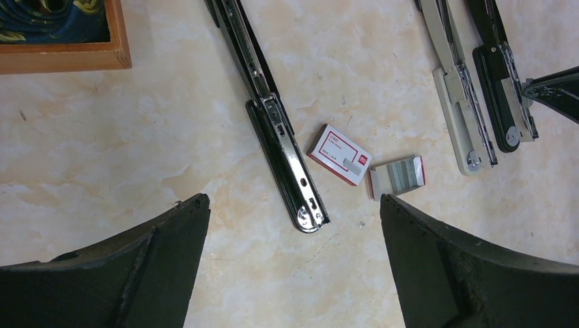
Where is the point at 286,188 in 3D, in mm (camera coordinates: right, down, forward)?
(-8, 24, 299)

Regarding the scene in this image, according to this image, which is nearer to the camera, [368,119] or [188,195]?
[188,195]

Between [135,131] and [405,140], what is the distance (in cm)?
29.7

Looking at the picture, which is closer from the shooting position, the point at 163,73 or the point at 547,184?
the point at 163,73

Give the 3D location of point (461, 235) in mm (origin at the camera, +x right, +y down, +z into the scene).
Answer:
(54, 23, 94)

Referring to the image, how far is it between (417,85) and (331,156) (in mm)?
154

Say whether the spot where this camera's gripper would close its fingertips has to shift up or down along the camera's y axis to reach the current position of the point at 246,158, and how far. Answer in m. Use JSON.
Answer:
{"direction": "up", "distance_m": 0.024}

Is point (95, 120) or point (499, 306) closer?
point (499, 306)

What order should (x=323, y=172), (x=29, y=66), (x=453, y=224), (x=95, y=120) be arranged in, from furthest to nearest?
(x=453, y=224) > (x=323, y=172) > (x=95, y=120) > (x=29, y=66)

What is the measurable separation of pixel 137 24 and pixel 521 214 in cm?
56.0

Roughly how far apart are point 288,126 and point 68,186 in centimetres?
19.5

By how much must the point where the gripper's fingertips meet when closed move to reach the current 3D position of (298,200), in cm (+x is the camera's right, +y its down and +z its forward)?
(0.4, 1.7, 14.9)

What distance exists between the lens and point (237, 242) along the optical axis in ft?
0.974

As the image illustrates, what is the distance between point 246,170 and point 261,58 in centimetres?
10.8

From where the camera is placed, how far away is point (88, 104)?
24.7 cm

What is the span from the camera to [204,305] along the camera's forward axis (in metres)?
0.288

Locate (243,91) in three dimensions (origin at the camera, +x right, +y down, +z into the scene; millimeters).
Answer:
(-50, -71, 292)

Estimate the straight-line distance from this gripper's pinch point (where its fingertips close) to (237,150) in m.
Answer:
0.157

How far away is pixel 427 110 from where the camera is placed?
1.228 feet

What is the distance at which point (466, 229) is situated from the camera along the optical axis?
0.408m

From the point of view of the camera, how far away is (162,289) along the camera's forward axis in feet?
0.320

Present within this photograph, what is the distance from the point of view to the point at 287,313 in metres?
0.320

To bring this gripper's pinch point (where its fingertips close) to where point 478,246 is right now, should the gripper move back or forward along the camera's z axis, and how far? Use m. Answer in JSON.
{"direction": "back", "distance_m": 0.065}

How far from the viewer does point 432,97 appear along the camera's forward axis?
0.376 m

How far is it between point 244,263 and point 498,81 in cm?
40.0

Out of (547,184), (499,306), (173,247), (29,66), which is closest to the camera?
(499,306)

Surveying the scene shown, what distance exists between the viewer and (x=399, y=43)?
35.4cm
